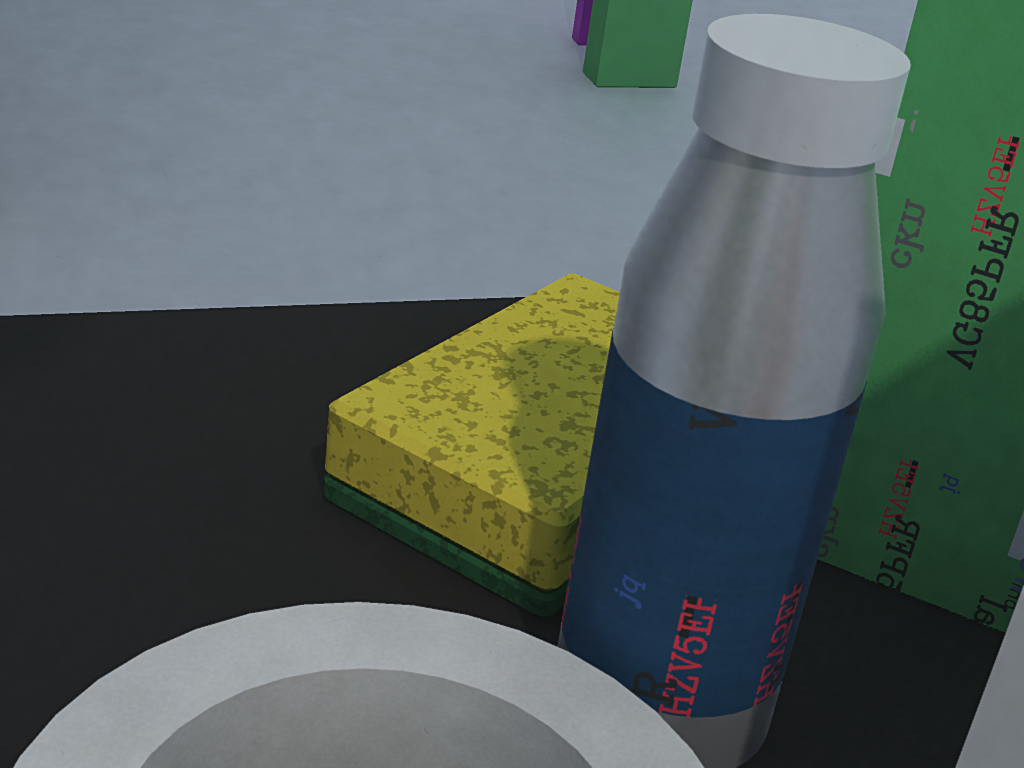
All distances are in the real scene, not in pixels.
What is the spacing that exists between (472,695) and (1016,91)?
144 millimetres

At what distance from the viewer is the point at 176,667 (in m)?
0.24

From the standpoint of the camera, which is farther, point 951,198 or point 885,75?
point 951,198

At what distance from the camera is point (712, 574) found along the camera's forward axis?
9.43 inches

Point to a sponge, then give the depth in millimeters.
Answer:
[484, 442], 304 millimeters

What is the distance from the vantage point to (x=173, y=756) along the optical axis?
228 mm

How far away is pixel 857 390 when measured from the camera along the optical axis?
0.23 metres

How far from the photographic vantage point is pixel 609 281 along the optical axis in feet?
6.47

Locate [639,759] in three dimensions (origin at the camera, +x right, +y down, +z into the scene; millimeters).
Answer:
(20, 59, 233)

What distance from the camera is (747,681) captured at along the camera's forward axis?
255 mm

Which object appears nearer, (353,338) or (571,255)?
(353,338)

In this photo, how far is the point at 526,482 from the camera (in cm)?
29.3

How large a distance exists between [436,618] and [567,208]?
1935 millimetres

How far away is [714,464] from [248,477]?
0.13 meters

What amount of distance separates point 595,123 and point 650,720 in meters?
2.31

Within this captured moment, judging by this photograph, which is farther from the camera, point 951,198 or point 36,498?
point 36,498

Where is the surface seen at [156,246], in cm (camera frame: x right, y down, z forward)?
(-46.0, -17.8, 190.1)

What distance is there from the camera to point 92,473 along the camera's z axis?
321 mm
